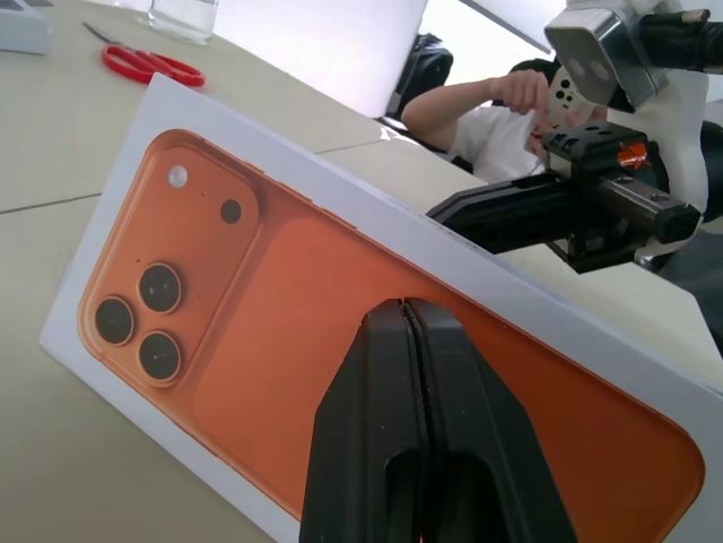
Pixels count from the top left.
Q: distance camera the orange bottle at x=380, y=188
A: The camera can't see the orange bottle from here.
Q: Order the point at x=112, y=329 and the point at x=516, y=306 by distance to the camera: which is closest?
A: the point at x=516, y=306
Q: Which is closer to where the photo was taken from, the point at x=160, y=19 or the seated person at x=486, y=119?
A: the point at x=160, y=19
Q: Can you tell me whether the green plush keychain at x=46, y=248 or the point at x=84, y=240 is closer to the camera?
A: No green plush keychain in view, so I can't say.
